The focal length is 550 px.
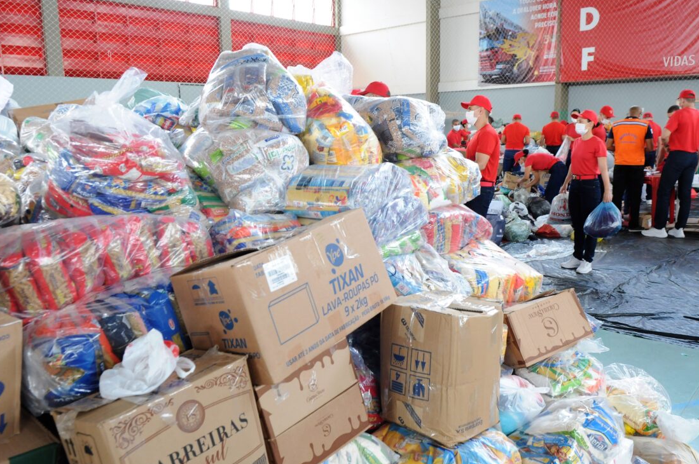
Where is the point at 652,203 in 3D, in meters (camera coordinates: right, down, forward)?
(3.51, -0.34, 6.31)

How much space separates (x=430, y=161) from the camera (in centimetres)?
244

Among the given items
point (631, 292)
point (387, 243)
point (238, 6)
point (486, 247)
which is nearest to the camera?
point (387, 243)

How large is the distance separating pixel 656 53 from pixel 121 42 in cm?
825

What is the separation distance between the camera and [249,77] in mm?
1976

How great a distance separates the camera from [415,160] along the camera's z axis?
7.89ft

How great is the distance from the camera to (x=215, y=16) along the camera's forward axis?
9628 mm

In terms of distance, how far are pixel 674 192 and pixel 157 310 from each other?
6.26m

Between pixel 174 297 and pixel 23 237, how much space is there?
384 mm

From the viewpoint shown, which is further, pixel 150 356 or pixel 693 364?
pixel 693 364

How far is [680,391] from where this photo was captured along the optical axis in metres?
2.54

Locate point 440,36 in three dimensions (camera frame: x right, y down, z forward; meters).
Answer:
(1.82, -3.92, 10.95)

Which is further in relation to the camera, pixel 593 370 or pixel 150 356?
pixel 593 370

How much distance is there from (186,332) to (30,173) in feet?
2.66

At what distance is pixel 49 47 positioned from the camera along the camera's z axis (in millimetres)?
7892

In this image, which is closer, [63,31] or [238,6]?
[63,31]

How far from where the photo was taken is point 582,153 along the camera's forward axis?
433 centimetres

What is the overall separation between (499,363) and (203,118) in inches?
52.3

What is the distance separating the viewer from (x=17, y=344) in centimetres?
111

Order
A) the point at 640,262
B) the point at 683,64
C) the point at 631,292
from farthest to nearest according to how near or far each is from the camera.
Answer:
the point at 683,64 → the point at 640,262 → the point at 631,292

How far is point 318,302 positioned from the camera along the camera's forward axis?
53.7 inches

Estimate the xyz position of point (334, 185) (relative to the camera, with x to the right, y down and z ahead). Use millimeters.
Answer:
(-51, -156, 1826)

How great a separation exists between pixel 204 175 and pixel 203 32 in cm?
857
